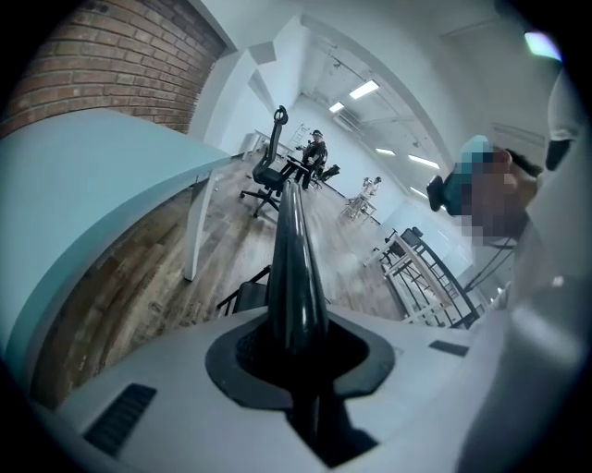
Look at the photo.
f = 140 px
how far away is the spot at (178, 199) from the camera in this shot From the lens, the spot at (178, 199) is about 1.102 m away.
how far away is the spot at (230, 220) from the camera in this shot From the lens, the spot at (230, 220) is about 1.336 m away.
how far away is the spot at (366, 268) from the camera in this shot From the lens, the spot at (366, 268) is about 2.411 m away.
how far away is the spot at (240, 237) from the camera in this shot From the lens, the spot at (240, 237) is about 1.249 m away.
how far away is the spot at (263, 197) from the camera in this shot From the lens, the spot at (263, 197) is about 1.784 m away.
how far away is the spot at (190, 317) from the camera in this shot From the lens, the spot at (190, 317) is about 0.590 m away.
